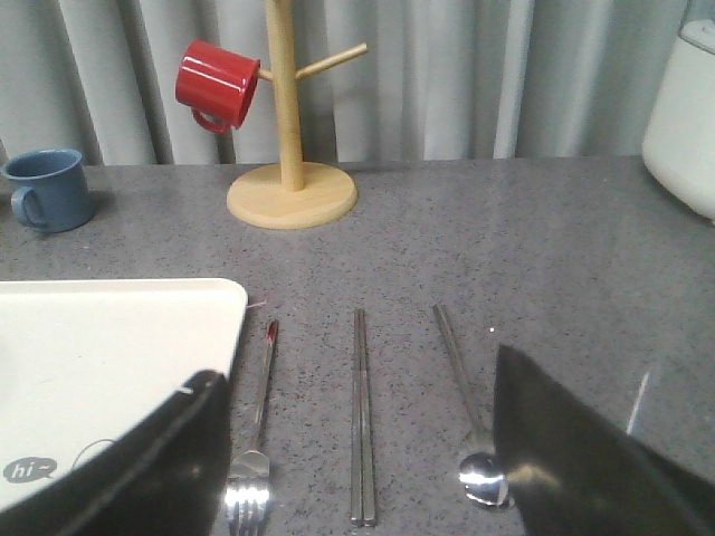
(1) Is the spot at pixel (337, 87) or is the spot at pixel (375, 275) the farther one from the camera?
Solution: The spot at pixel (337, 87).
(2) What's the depth of the spot at pixel (627, 229) in this frame?
Solution: 0.566 metres.
(3) What is the depth value of the spot at pixel (448, 295)?
Solution: 0.481 metres.
(4) Which is further into the scene, the spot at pixel (647, 95) or the spot at pixel (431, 450)?
Solution: The spot at pixel (647, 95).
(5) How distant is the spot at pixel (337, 87) from the spot at pixel (627, 229)?
Solution: 0.361 metres.
(6) What distance separates the spot at pixel (647, 95) from the spot at pixel (378, 217)?
Solution: 0.376 metres.
(7) What is the distance between the spot at pixel (375, 275) and the spot at pixel (448, 295), measured point to point?
Solution: 0.070 metres.
(8) How far off is the spot at pixel (378, 217) from whoever took this picture?
Solution: 0.596 metres.
